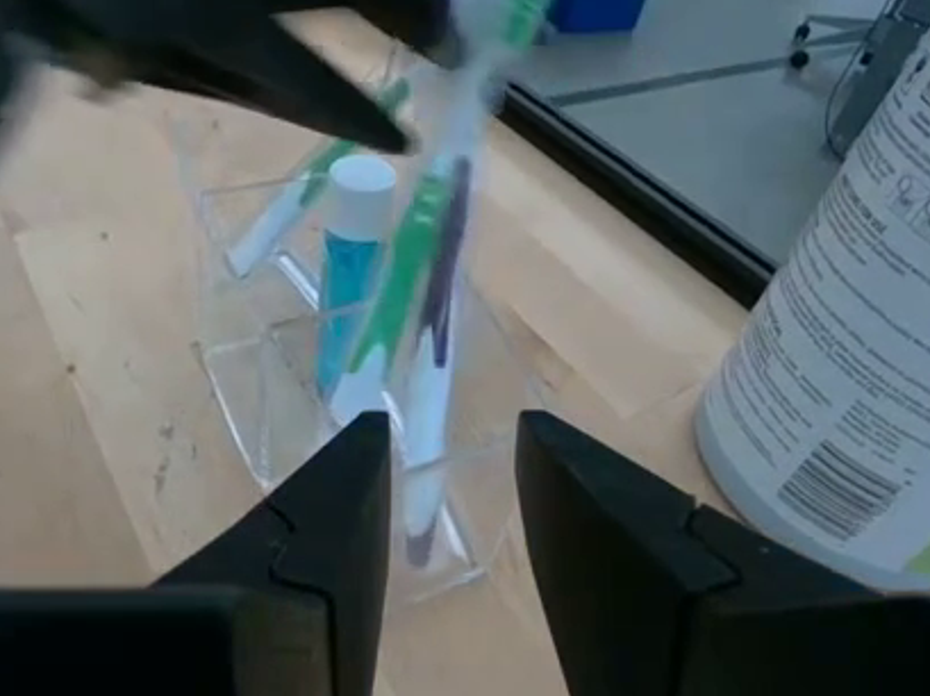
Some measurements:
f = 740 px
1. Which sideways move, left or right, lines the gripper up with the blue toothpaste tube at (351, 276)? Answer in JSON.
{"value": "left"}
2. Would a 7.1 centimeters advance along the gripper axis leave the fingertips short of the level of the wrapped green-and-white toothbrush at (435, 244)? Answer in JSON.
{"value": true}
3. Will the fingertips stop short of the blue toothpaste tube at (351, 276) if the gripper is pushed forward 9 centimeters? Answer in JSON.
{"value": true}
